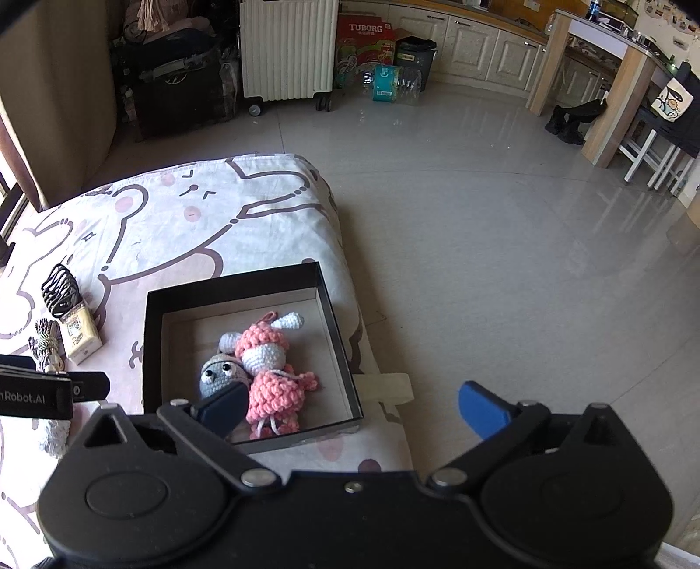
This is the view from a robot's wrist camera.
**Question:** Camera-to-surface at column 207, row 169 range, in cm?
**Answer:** 54.7 centimetres

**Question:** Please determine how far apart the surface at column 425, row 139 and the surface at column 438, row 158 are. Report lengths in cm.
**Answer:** 13.4 centimetres

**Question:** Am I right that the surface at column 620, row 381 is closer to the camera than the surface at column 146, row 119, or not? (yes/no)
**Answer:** yes

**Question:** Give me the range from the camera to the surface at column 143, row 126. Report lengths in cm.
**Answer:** 89.8 centimetres

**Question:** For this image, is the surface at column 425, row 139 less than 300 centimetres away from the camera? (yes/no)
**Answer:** yes

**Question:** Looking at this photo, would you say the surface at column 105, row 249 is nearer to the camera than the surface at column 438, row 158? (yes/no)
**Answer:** yes

